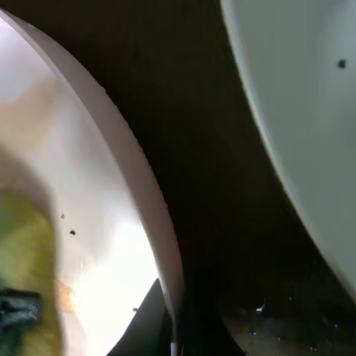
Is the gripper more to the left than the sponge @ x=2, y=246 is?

Nope

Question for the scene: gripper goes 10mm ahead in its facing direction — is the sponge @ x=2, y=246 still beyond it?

Yep

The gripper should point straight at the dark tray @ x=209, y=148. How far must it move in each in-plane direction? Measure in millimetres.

9 to the right, 41 up

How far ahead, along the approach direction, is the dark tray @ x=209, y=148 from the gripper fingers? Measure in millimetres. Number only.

12

